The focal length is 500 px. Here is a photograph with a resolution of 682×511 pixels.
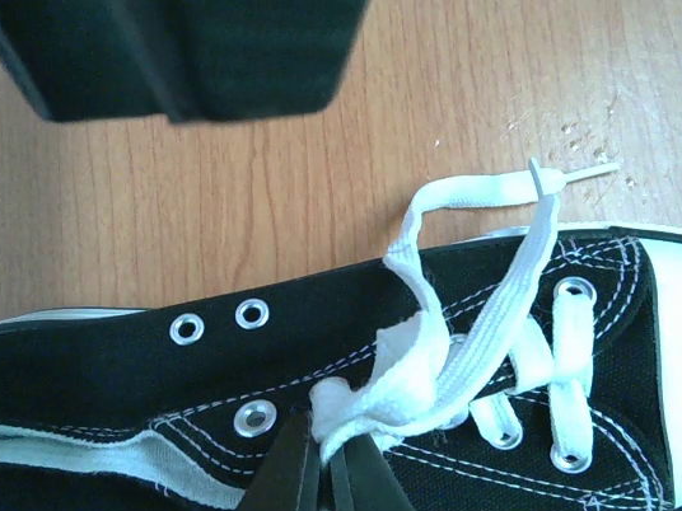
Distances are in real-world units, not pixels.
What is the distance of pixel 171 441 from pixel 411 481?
0.056 m

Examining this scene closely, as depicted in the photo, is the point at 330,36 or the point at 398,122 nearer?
the point at 330,36

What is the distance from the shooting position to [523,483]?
0.382 ft

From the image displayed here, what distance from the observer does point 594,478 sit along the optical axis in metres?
0.118

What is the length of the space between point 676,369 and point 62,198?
190 millimetres

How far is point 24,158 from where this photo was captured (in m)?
0.173

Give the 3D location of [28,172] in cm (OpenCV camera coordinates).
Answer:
(-11.1, -3.0, 17.2)

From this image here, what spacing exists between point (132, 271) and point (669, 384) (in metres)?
0.158

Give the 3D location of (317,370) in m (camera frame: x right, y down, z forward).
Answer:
(-0.006, 0.028, 0.121)

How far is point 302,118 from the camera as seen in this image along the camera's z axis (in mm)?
175

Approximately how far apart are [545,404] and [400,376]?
0.050m

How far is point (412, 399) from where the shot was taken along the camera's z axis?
9.0 centimetres

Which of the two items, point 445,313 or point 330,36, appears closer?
point 330,36

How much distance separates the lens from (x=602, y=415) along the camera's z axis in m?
0.120

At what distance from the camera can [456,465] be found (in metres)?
0.115

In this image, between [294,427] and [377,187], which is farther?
[377,187]

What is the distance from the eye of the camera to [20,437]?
0.117 m
